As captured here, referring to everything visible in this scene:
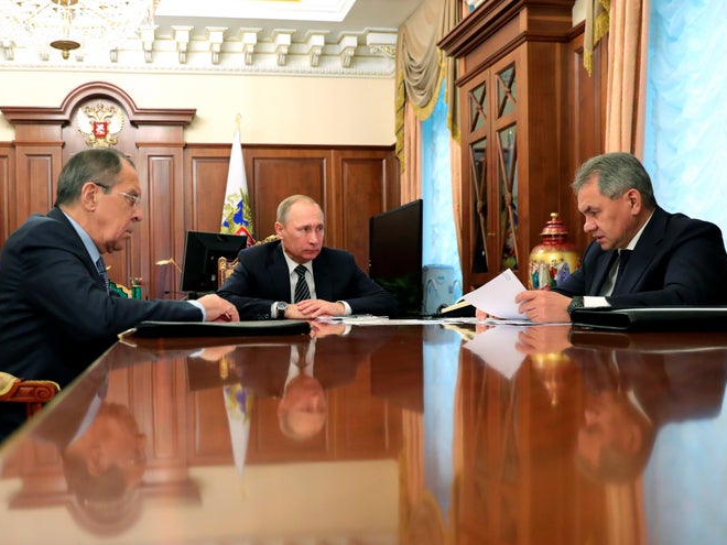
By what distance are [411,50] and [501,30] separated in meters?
2.90

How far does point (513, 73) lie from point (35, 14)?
3.42m

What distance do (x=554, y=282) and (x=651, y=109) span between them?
0.98 metres

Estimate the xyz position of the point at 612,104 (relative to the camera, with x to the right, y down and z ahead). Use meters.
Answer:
(1.23, -0.83, 4.08)

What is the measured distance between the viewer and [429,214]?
7.98m

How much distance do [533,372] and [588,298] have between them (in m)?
1.58

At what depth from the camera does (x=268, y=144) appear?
8.60 meters

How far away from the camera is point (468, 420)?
23.2 inches

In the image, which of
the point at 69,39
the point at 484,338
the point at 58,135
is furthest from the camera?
the point at 58,135

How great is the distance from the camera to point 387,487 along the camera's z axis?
0.38 metres

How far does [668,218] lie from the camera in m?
2.75

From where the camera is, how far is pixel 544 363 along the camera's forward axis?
40.9 inches

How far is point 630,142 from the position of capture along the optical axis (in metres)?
3.94

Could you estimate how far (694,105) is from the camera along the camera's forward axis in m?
3.81

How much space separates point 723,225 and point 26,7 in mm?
4794

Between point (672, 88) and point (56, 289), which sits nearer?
point (56, 289)

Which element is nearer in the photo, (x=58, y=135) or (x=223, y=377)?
(x=223, y=377)

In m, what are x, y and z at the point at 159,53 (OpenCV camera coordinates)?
(-2.08, -2.23, 8.38)

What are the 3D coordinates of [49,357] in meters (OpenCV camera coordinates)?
(-0.88, 0.24, 2.31)

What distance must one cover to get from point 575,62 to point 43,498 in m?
4.71

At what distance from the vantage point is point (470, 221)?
17.9ft

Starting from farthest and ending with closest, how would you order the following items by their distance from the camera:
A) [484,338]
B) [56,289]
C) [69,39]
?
1. [69,39]
2. [56,289]
3. [484,338]

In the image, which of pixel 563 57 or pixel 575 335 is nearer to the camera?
pixel 575 335
